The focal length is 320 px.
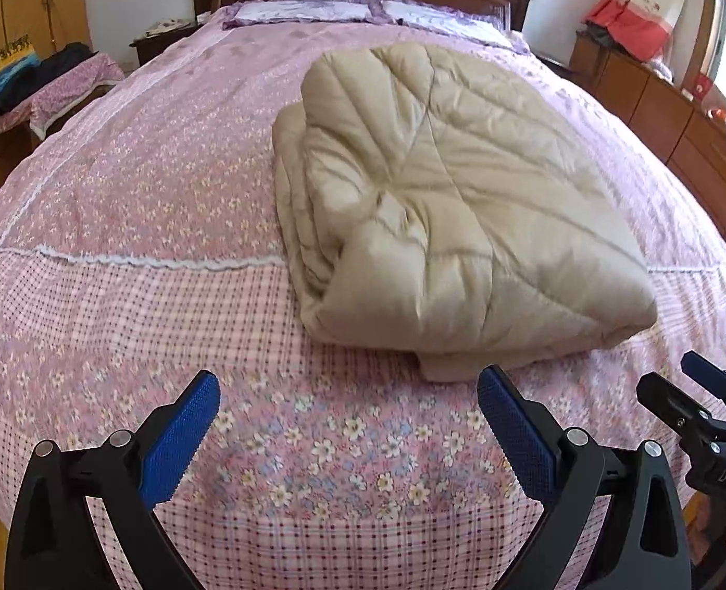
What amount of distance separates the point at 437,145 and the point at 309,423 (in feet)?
0.540

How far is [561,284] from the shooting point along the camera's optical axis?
127 mm

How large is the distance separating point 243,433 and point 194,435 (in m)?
0.066

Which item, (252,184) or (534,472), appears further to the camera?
(252,184)

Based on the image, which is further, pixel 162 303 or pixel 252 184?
pixel 252 184

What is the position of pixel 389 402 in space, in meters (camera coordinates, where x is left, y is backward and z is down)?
(-0.014, -0.163, 0.057)

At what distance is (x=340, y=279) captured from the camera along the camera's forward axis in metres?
0.119

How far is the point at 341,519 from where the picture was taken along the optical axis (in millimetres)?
124

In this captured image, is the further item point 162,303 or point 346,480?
point 162,303

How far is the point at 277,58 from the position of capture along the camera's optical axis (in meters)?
0.553

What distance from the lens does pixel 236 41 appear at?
0.716m

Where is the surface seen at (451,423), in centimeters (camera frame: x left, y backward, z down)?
(-4.8, -15.7, 6.9)

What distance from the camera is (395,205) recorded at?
5.00 inches

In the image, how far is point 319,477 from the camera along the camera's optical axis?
5.34 inches

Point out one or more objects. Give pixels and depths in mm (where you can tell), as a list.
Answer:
- cloth-covered bench (56, 92)
- wooden dresser (675, 124)
- pink floral bedspread (144, 186): 255 mm
- beige quilted comforter (451, 202): 136 mm

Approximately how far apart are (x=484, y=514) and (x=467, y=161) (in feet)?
0.615

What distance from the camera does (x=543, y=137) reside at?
0.164m

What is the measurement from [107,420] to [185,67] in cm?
82.3
